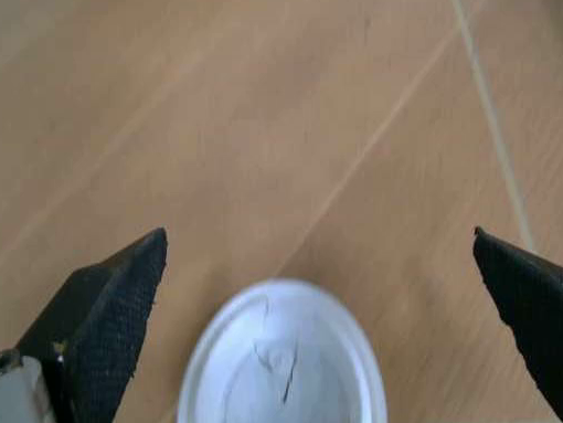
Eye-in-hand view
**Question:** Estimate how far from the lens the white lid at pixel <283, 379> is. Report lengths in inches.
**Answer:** 7 inches

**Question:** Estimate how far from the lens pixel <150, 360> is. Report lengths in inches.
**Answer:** 8 inches

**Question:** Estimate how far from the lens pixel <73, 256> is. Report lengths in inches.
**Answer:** 9 inches

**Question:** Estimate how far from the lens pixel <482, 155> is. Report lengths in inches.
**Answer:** 9 inches

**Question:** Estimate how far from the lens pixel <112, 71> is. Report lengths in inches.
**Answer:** 12 inches

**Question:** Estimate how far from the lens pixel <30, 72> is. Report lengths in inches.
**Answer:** 12 inches

